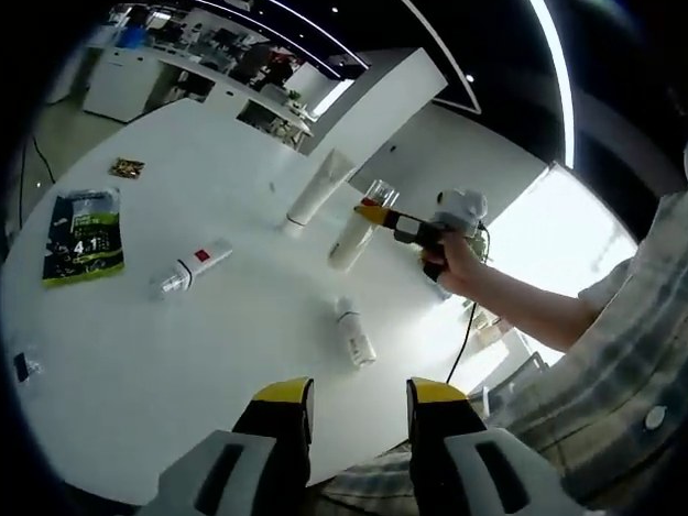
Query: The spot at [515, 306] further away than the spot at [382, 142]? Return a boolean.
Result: false
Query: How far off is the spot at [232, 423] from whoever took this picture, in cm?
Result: about 14.8 centimeters
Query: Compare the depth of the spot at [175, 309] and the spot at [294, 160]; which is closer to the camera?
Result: the spot at [175, 309]
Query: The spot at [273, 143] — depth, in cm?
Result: about 89.0 centimeters
